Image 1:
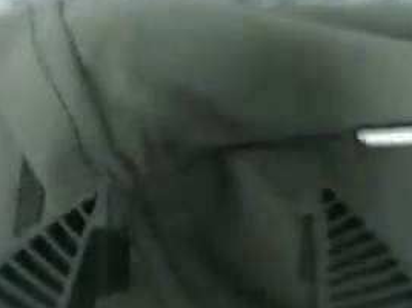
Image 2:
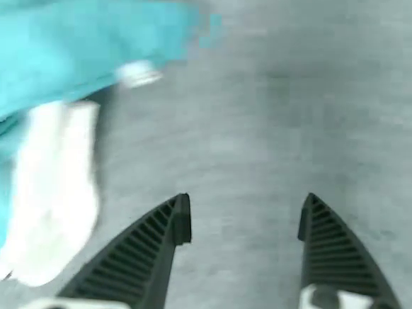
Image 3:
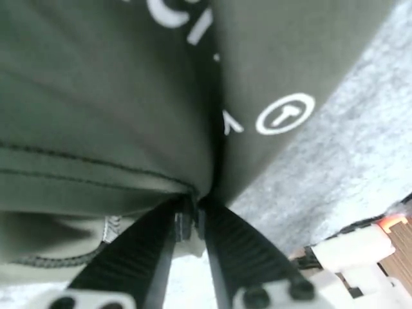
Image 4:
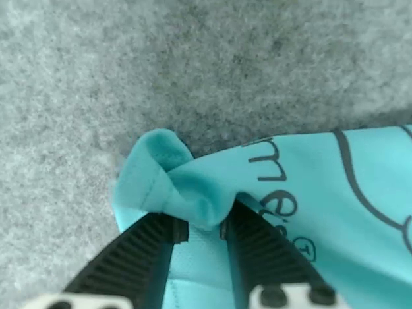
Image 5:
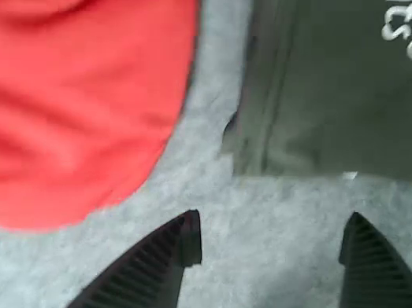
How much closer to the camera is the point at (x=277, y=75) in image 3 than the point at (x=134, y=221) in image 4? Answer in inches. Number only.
1.6

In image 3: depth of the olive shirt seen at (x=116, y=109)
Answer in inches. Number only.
3.0

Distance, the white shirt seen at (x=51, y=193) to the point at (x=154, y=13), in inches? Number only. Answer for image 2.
5.5

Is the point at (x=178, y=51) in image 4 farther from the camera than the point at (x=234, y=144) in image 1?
nope

